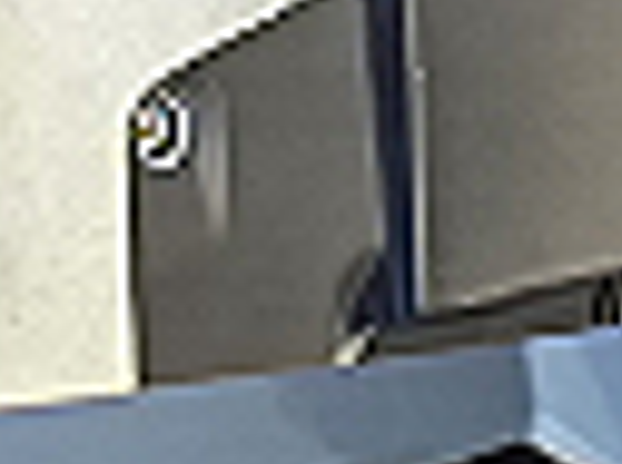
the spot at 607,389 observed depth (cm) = 29.6
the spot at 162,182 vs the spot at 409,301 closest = spot at 409,301
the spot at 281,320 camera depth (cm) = 56.7
